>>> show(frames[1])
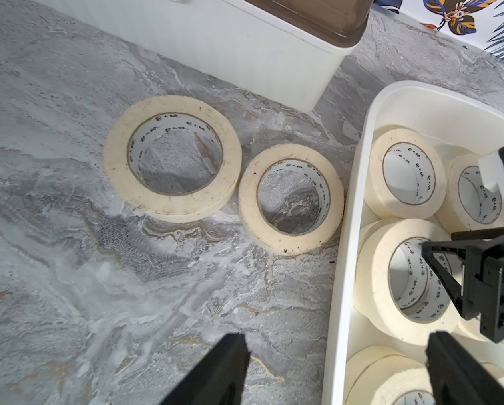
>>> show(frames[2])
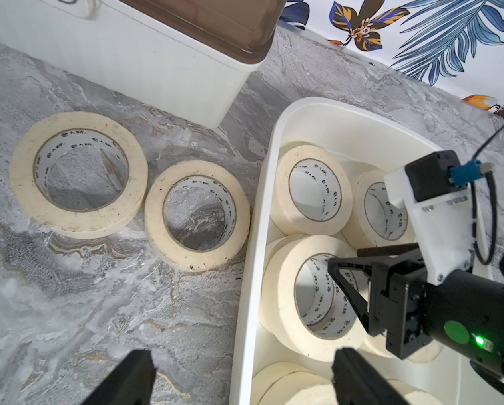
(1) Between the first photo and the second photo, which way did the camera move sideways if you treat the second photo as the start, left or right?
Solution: left
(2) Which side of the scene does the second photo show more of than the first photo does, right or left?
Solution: right
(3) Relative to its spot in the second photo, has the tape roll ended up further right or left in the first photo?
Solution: right
